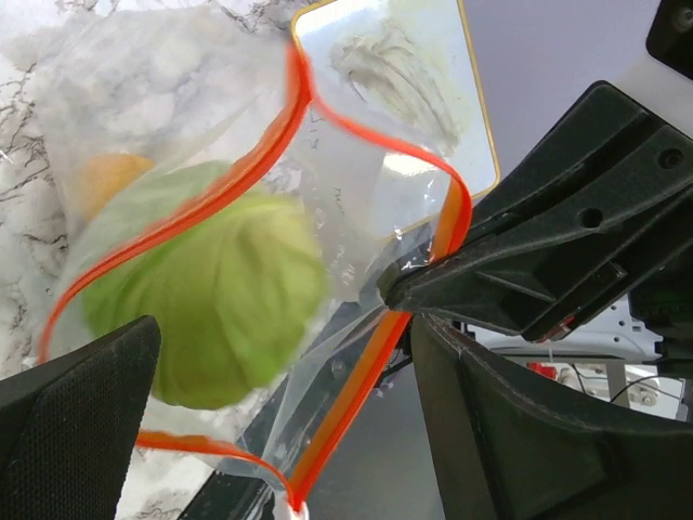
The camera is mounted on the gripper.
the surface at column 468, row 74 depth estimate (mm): 605
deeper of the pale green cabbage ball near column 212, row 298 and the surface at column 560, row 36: surface at column 560, row 36
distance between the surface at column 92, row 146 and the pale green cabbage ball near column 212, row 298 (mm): 227
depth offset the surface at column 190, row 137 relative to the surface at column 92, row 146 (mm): 83
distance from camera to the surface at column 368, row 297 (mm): 191
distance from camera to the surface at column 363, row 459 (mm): 617
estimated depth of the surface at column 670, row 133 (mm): 180
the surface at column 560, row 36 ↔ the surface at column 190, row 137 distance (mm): 531
